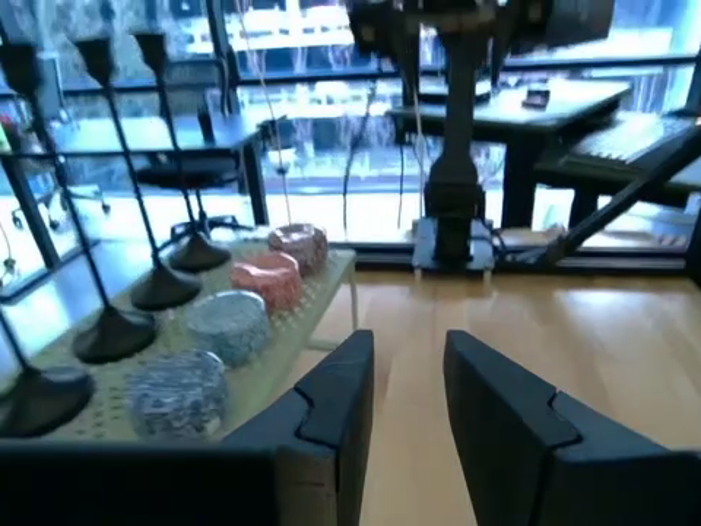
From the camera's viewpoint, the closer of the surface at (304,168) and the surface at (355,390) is the surface at (355,390).
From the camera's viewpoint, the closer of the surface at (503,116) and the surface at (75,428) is the surface at (75,428).
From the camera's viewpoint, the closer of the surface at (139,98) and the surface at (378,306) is the surface at (378,306).
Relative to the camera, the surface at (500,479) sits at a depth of 71 mm.
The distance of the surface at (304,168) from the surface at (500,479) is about 3497 mm.
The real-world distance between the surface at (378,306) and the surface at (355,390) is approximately 605 mm.
